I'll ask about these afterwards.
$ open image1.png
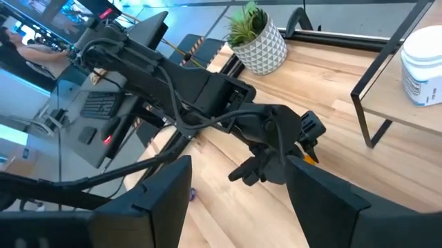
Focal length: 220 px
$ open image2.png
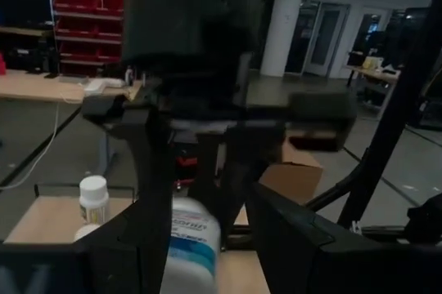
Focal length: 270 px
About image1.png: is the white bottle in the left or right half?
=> right
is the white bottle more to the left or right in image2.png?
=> left
